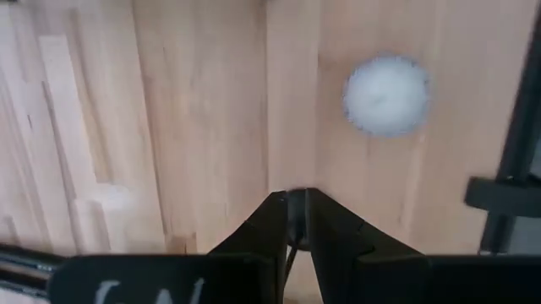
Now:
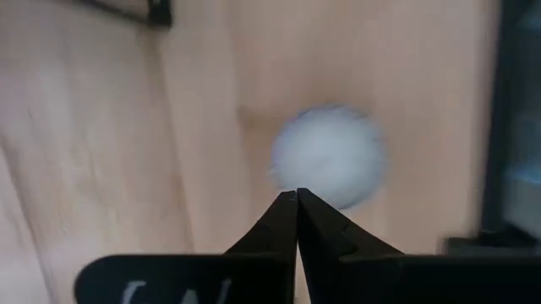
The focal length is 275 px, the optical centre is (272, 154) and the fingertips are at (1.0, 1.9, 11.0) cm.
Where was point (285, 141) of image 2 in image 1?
[355, 78]
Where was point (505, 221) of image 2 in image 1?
[530, 172]
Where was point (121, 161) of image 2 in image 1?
[224, 93]
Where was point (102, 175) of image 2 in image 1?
[209, 103]
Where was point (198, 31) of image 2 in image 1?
out of view
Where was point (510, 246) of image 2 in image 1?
[527, 186]
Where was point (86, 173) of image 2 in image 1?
[198, 101]
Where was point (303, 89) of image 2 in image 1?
[373, 41]
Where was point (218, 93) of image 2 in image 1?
[305, 41]
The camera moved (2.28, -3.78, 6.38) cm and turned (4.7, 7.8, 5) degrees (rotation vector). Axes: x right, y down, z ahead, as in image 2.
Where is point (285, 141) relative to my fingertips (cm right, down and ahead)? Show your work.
In image 1: (355, 78)
Lens distortion: small
Without the rotation = (355, 78) rotated by (-4.7, -7.8, -5) degrees = (309, 99)
Parallax in y = 99 - 141 = -42 px
Pixels from centre = 99 - 154 = -55 px
Depth = (focal length * move down - pixels from centre * move ahead) / parallax = (275 * (-3.78) - (-55) * 6.38) / (-42) = (-1039.5 - (-350.9)) / (-42) = -688.6 / (-42) = 16.4 cm
Right of the camera = (x - centre x) * depth / focal length = (285 - 272) * 16.4 / 275 = 0.8 cm
Down from the camera = (y - centre y) * depth / focal length = (141 - 154) * 16.4 / 275 = -0.8 cm
Offset = (right, down, depth) - fingertips = (0.8, -0.8, 16.4) - (1.0, 1.9, 11.0) = (-0.2, -2.7, 5.4) cm
If I closed now, would that point be between the fingertips? no
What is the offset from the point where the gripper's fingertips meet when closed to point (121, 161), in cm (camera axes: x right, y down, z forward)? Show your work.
In image 1: (224, 93)
Lens distortion: small
Without the rotation = (224, 93) rotated by (-4.7, -7.8, -5) degrees = (181, 121)
Parallax in x = 181 - 121 = 60 px
Pixels from centre = 181 - 272 = -91 px
Depth = (focal length * move right - pixels from centre * move ahead) / parallax = (275 * 2.28 - (-91) * 6.38) / 60 = (627 - (-580.58)) / 60 = 1207.58 / 60 = 20.1 cm
Right of the camera = (x - centre x) * depth / focal length = (121 - 272) * 20.1 / 275 = -11.0 cm
Down from the camera = (y - centre y) * depth / focal length = (161 - 154) * 20.1 / 275 = 0.5 cm
Offset = (right, down, depth) - fingertips = (-11.0, 0.5, 20.1) - (1.0, 1.9, 11.0) = (-12.0, -1.4, 9.1) cm
If I closed now, would that point be between the fingertips? no
